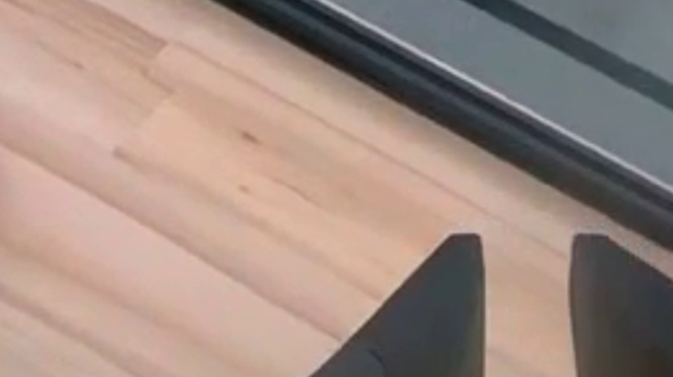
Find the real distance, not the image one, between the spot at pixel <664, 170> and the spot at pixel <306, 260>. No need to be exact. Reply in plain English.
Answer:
The Euclidean distance from the spot at pixel <664, 170> to the spot at pixel <306, 260> measures 1344 mm.
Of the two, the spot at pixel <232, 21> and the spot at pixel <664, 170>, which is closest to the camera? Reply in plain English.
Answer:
In the depth comparison of the spot at pixel <232, 21> and the spot at pixel <664, 170>, the closer one is the spot at pixel <232, 21>.
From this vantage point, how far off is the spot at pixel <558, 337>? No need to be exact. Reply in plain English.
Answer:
The spot at pixel <558, 337> is at a depth of 385 mm.
